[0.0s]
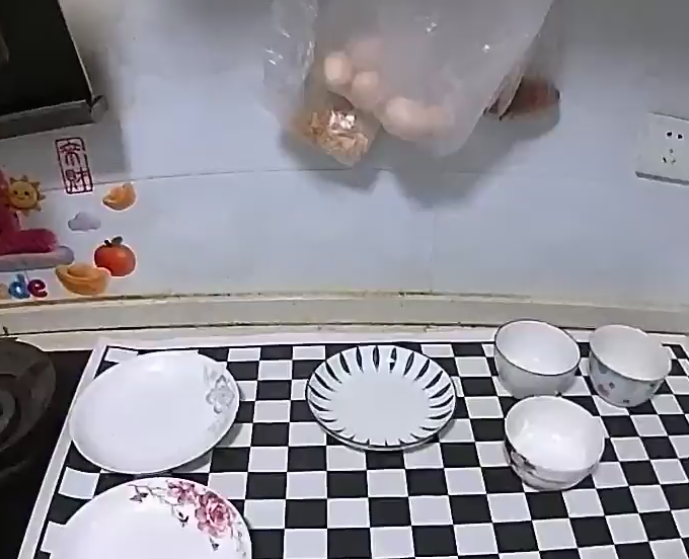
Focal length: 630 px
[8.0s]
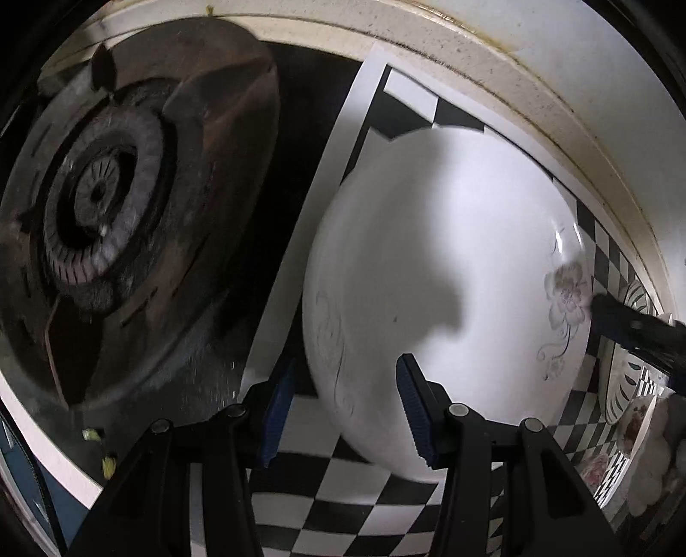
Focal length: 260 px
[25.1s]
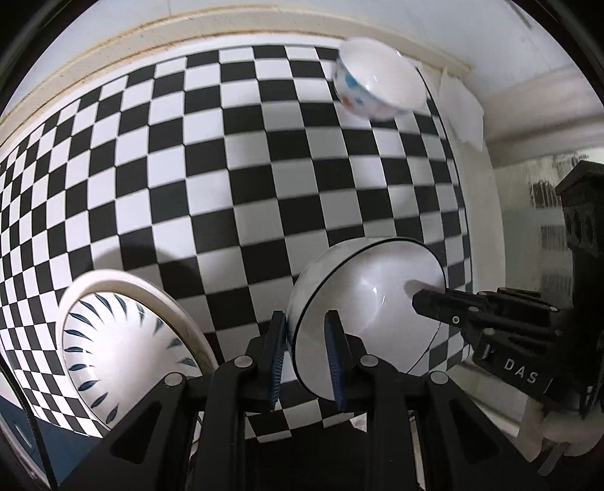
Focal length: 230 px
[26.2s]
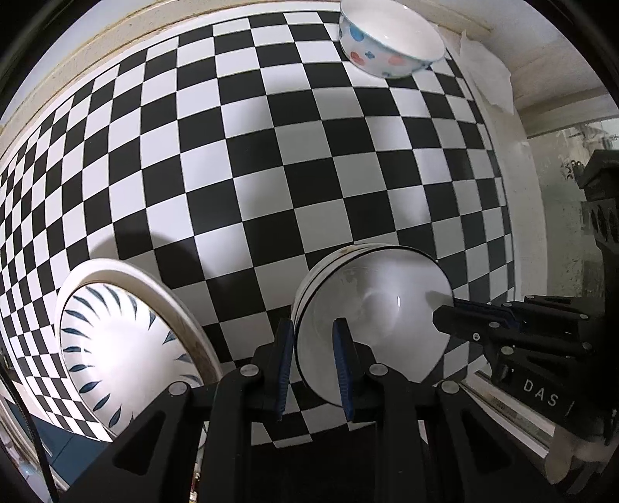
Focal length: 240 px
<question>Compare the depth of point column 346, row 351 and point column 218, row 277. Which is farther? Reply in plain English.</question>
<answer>Measured from the camera, the farther of point column 346, row 351 and point column 218, row 277 is point column 218, row 277.</answer>
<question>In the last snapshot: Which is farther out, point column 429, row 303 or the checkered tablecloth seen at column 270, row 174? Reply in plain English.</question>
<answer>Given point column 429, row 303 and the checkered tablecloth seen at column 270, row 174, the farther one from the lens is the checkered tablecloth seen at column 270, row 174.</answer>
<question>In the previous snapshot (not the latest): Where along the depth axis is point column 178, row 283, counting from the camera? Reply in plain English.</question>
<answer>Looking through the camera, point column 178, row 283 is about 0.223 m away.</answer>
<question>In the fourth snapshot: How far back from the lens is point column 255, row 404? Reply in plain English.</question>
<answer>Point column 255, row 404 lies at roughly 0.065 m from the camera.</answer>
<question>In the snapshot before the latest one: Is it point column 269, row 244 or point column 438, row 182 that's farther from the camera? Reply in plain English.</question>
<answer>Of point column 269, row 244 and point column 438, row 182, the more distant from the viewpoint is point column 438, row 182.</answer>
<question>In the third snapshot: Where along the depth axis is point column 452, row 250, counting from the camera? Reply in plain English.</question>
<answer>The scene depth at point column 452, row 250 is 0.316 m.</answer>
